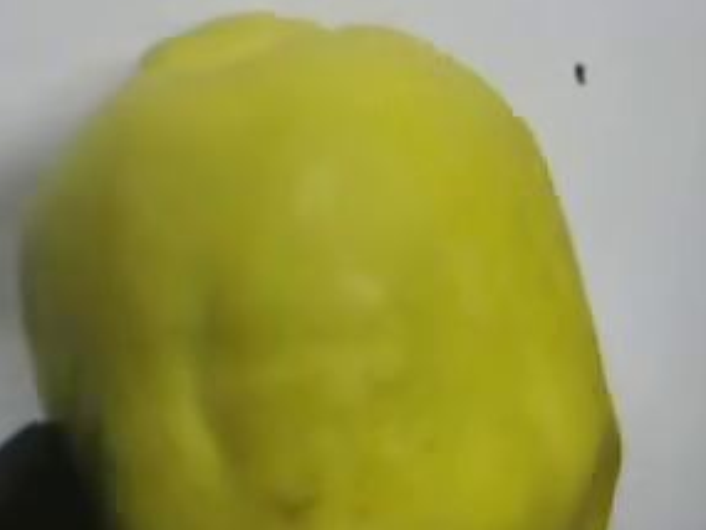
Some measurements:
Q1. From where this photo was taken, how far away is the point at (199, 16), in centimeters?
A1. 15.0 cm

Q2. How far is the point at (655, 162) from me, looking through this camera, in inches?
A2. 6.4 in

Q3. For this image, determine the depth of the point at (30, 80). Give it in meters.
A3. 0.149 m

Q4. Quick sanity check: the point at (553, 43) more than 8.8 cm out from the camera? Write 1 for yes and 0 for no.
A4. 1

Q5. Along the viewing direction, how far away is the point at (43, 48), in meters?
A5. 0.148 m

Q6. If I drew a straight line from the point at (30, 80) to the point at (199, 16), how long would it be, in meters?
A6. 0.021 m

